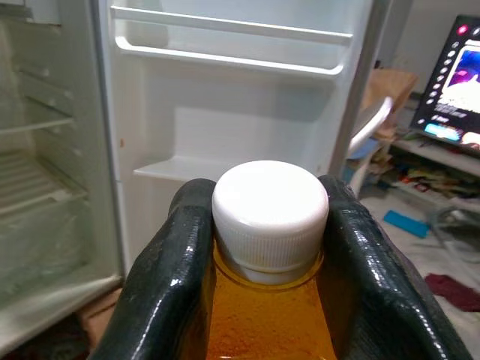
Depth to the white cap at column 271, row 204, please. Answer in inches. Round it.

3 in

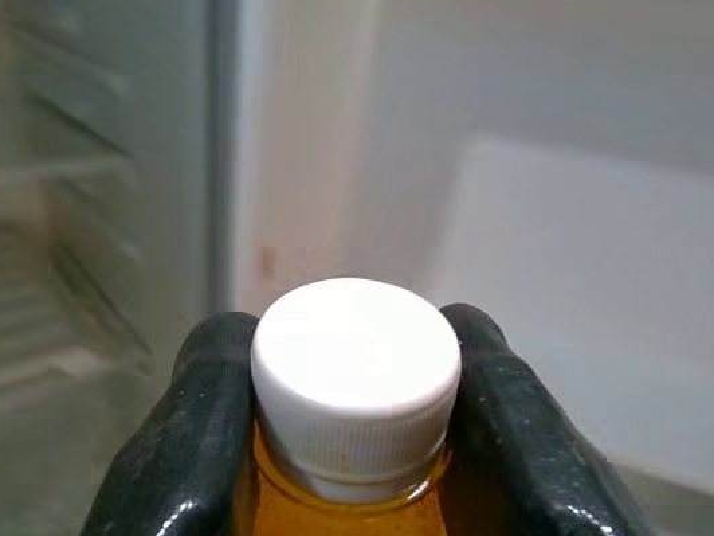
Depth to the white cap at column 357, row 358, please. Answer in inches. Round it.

3 in

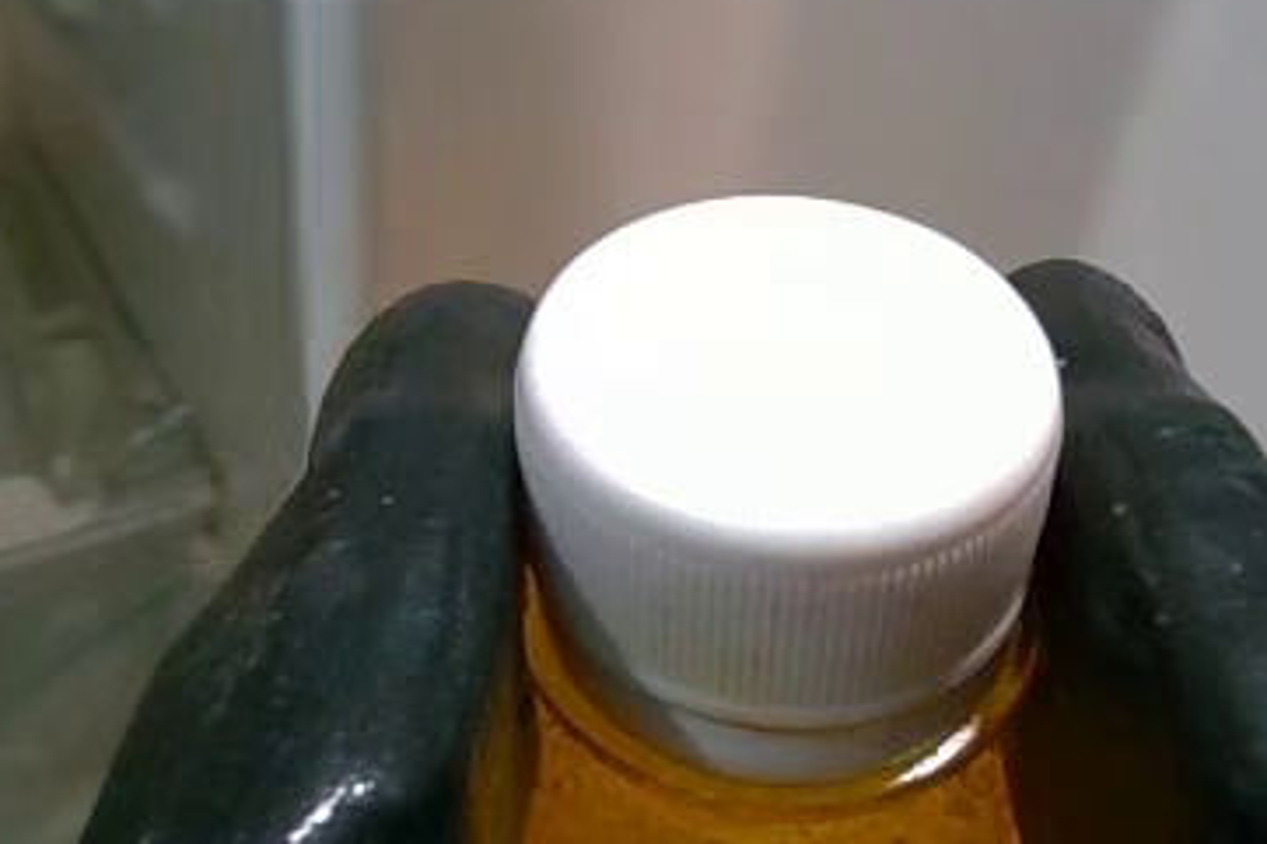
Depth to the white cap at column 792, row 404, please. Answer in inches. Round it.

3 in

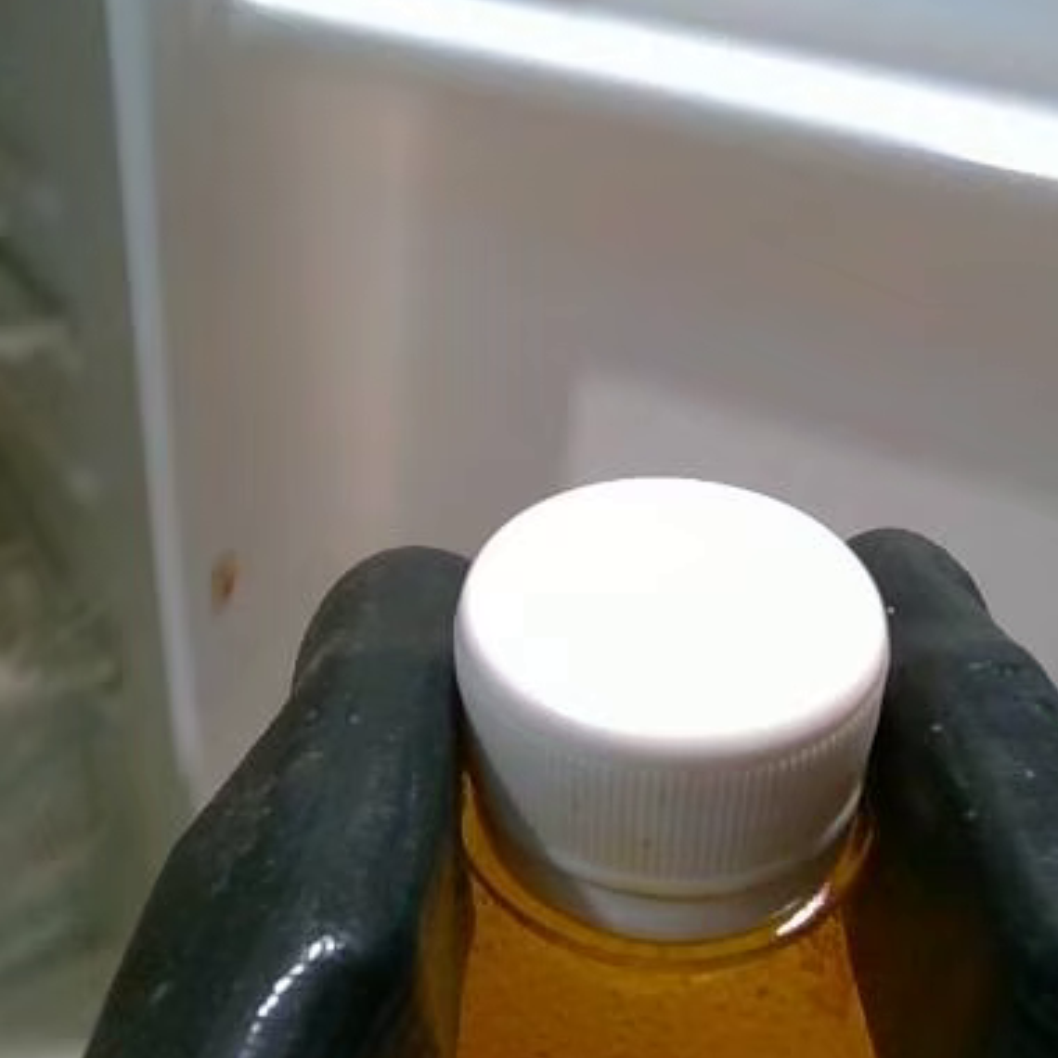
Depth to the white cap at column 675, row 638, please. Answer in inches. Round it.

3 in

